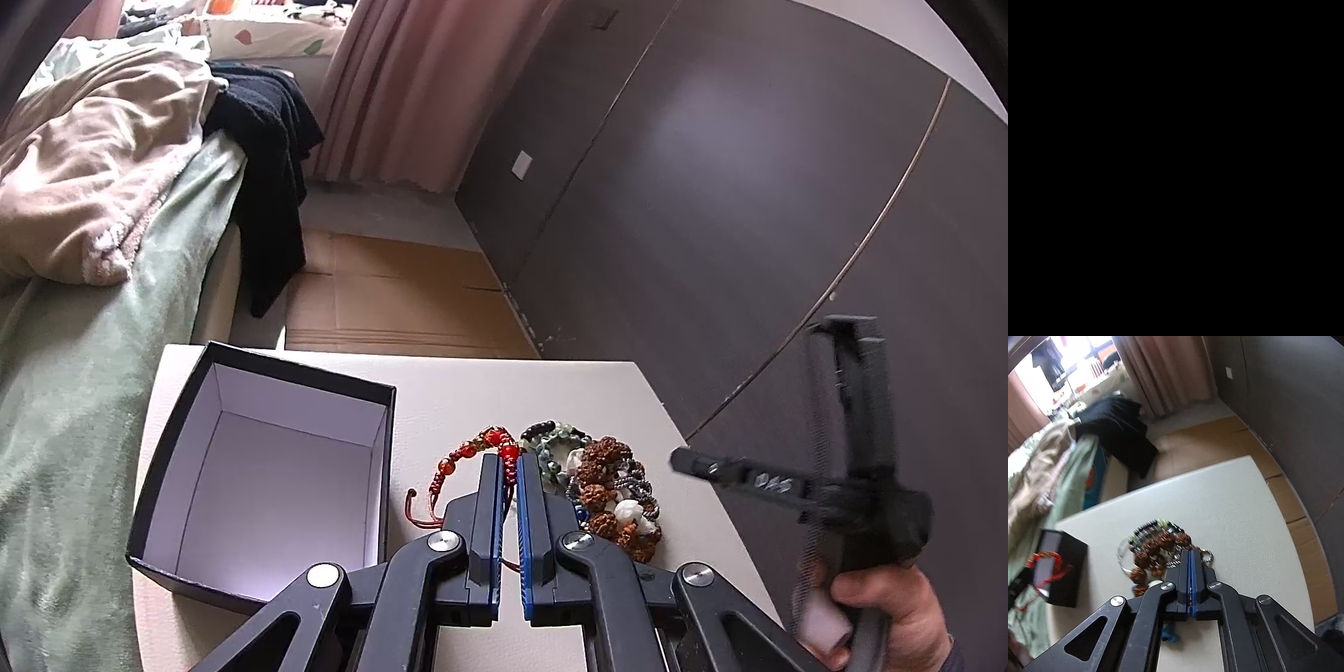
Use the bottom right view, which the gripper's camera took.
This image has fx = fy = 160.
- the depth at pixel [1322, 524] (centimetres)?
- 41.6 cm.
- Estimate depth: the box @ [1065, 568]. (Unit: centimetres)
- 18.6 cm.
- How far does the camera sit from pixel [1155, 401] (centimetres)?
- 120.1 cm.
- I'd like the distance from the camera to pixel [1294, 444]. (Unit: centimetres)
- 49.5 cm.
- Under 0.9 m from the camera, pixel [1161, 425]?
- No.
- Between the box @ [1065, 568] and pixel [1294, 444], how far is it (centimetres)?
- 80.6 cm.
